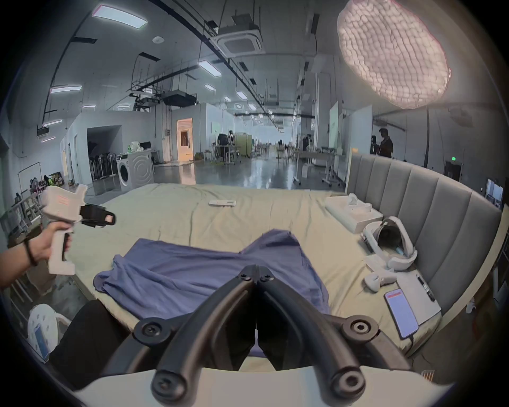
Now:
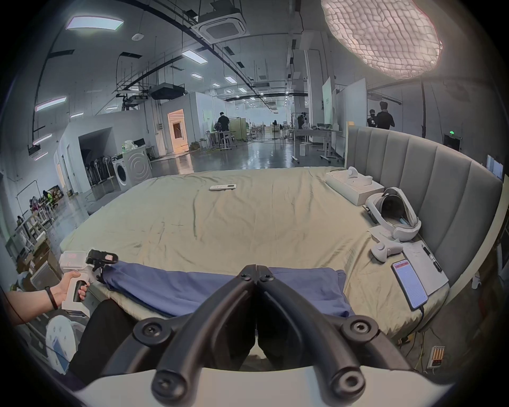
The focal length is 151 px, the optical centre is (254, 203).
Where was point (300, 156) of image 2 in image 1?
[302, 178]
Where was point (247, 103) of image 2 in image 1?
[255, 120]
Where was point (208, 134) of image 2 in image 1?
[214, 146]
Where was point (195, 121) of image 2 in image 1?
[203, 132]
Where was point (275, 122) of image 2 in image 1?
[280, 141]
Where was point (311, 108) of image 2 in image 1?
[317, 131]
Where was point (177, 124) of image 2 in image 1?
[185, 132]
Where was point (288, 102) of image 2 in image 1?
[295, 122]
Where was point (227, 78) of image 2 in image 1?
[239, 93]
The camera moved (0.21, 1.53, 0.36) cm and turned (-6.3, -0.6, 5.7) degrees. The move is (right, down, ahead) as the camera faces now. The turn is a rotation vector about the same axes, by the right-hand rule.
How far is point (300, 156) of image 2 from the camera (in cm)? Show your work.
Same point in image 1: (302, 178)
Lens distortion: small
With the camera's turn undone = (302, 178) rotated by (6.3, 0.6, -5.7) degrees = (301, 156)
Disparity in x = 301 - 300 = 1 px, too small to triangulate
Depth ≈ 364.5 cm
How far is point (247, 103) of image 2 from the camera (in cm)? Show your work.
Same point in image 1: (255, 120)
Lens distortion: too large to triangulate
Depth ≈ 608.5 cm
